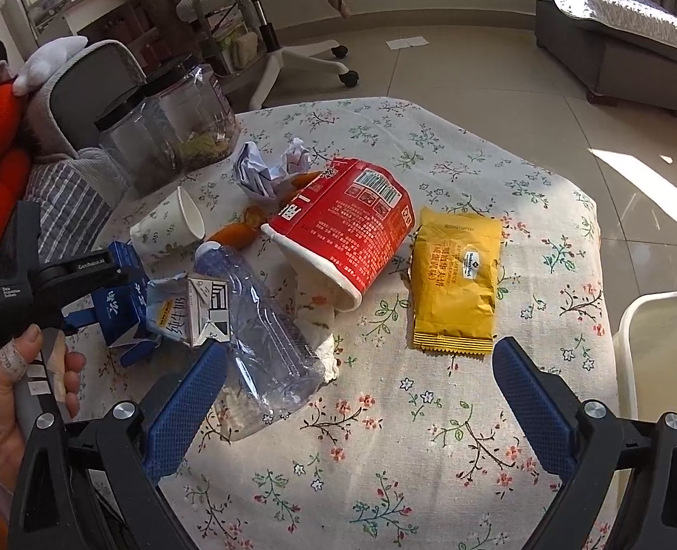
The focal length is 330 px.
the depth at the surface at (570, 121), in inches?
27 inches or so.
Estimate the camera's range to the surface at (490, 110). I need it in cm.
Around 76 centimetres.
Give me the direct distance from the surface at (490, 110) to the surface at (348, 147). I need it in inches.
My estimate is 25 inches.
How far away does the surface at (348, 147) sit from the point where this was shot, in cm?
It's about 38 centimetres away.
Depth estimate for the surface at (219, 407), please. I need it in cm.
Roughly 25 centimetres from the viewpoint.
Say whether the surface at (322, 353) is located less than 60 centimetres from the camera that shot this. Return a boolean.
true
